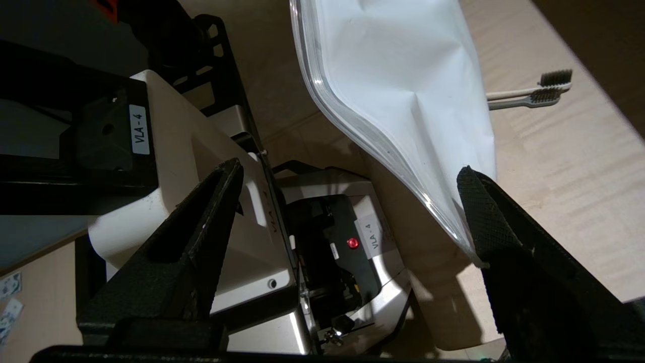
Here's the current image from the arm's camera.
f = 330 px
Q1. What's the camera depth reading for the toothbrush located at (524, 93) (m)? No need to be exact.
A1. 0.29 meters

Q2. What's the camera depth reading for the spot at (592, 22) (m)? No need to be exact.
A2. 0.30 meters

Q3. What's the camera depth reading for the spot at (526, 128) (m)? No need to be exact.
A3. 0.28 meters

